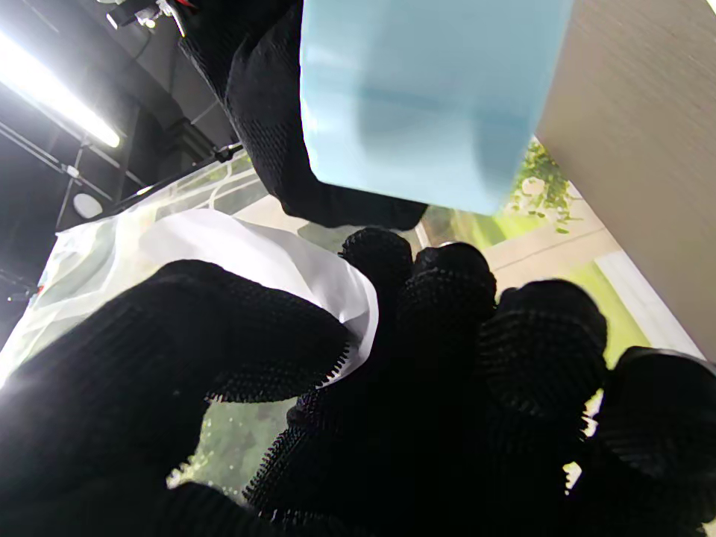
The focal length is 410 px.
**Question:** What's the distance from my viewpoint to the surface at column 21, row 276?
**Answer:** 2366 millimetres from the camera.

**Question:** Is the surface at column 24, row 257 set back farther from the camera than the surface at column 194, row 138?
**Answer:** no

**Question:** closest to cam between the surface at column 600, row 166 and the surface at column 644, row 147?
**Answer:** Going with the surface at column 644, row 147.

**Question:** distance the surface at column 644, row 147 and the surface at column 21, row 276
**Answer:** approx 2942 millimetres

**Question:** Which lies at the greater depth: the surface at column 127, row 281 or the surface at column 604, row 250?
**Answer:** That would be the surface at column 127, row 281.

